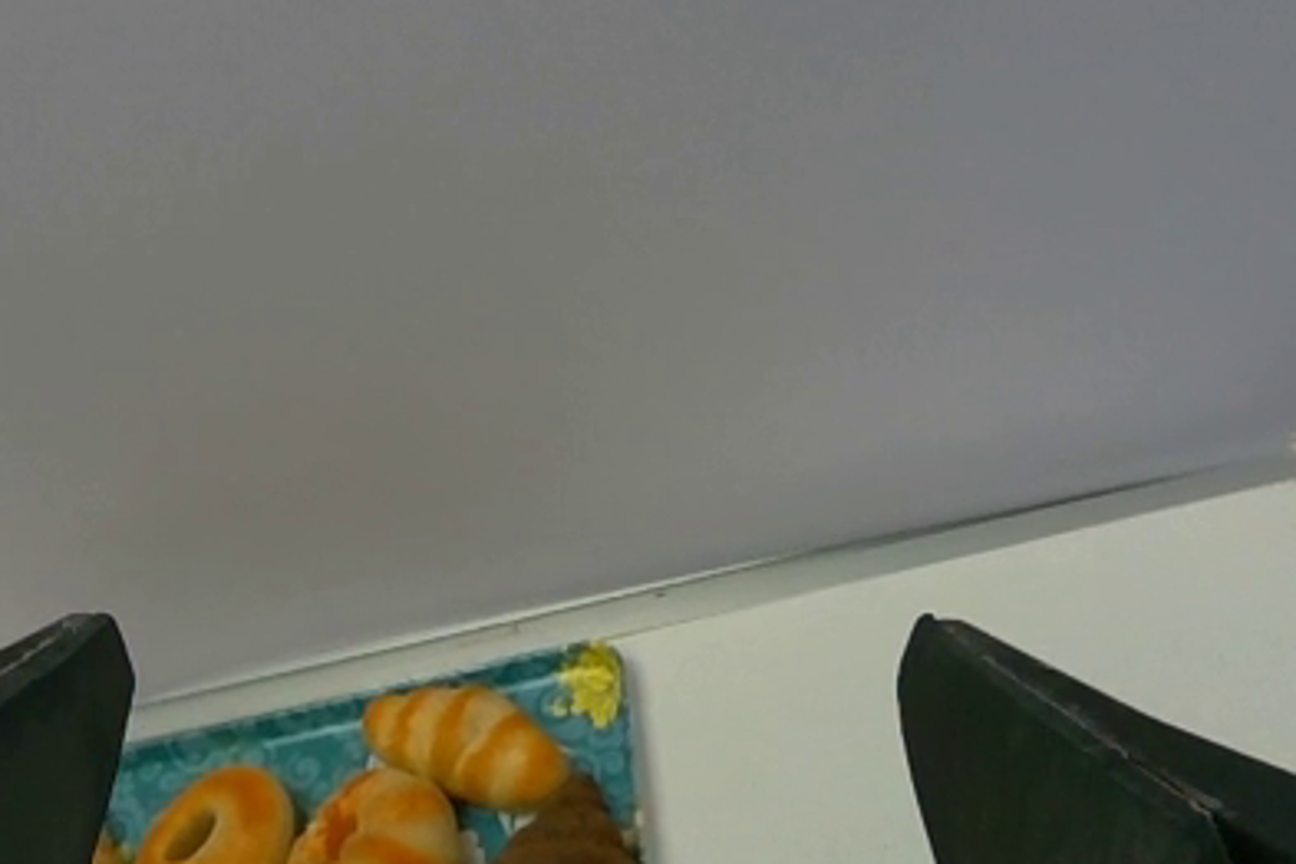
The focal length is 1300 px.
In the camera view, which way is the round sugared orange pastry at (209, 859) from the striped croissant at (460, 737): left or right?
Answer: left
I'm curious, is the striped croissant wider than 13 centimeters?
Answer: no
